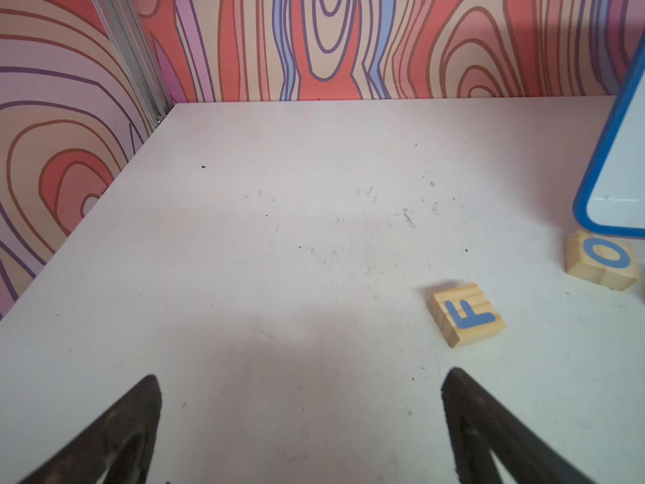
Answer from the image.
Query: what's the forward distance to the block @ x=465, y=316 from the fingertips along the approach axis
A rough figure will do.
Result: ~6 centimeters.
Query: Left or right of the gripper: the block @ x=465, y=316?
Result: Right.
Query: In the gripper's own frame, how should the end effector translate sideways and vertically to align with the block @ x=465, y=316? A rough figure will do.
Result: Right: 10 centimeters; down: 2 centimeters.
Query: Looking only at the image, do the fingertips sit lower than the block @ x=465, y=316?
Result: Yes.
